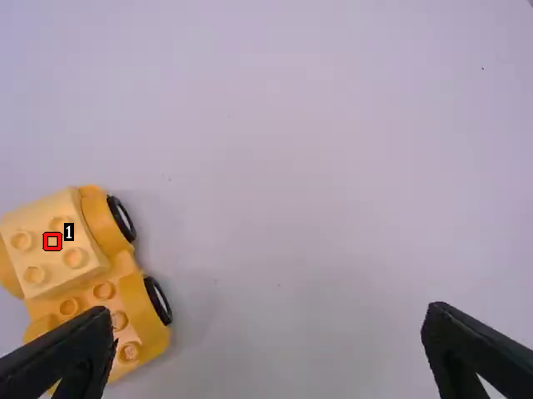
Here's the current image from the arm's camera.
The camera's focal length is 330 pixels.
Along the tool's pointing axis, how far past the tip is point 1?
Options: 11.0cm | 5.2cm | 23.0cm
5.2cm

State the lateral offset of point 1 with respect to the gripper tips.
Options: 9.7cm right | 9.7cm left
9.7cm left

